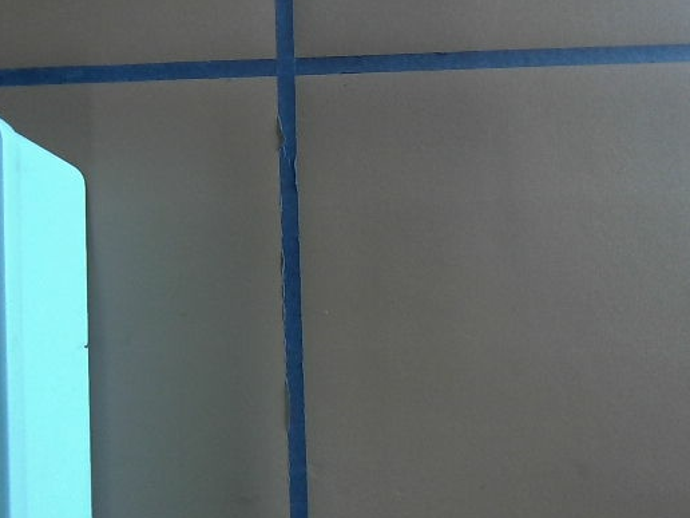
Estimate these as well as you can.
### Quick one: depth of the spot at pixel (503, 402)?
361 mm.

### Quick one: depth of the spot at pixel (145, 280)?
358 mm.

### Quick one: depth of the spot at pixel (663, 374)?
363 mm.

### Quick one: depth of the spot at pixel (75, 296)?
337 mm.

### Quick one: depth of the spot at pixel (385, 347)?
360 mm.

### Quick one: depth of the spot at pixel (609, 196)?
362 mm.

